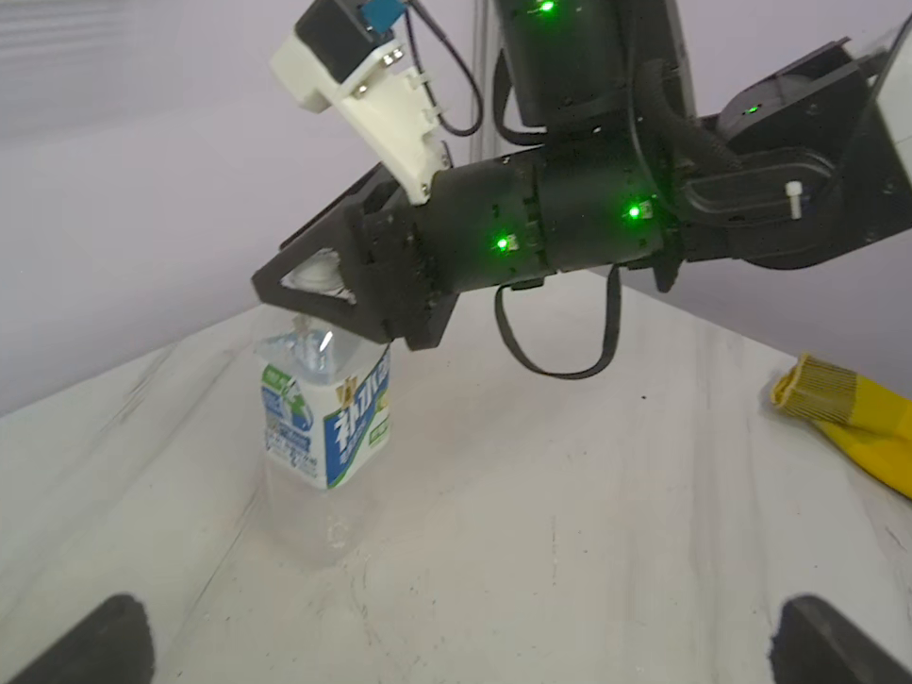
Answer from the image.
Q1. With 14 cm more along my pointing direction, would I still be short of the blue-and-white label at (330, 421)?
A1. Yes.

Q2. How far do I need to slide sideways to line up with the blue-and-white label at (330, 421)? Answer in centimeters.
A2. 8.0 cm left or so.

